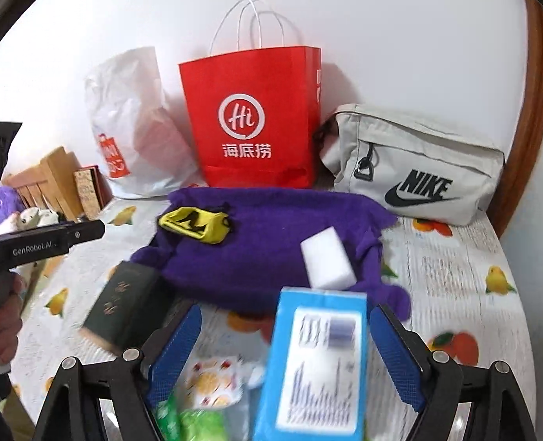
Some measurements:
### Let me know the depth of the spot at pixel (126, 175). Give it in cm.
43.3 centimetres, roughly.

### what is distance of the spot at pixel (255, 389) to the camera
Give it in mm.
Somewhere near 197 millimetres.

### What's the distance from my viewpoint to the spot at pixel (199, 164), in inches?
About 20.0 inches.

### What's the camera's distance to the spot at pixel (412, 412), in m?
0.159 metres or so.

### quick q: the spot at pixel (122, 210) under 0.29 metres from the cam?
no

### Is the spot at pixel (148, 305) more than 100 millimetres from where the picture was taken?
yes

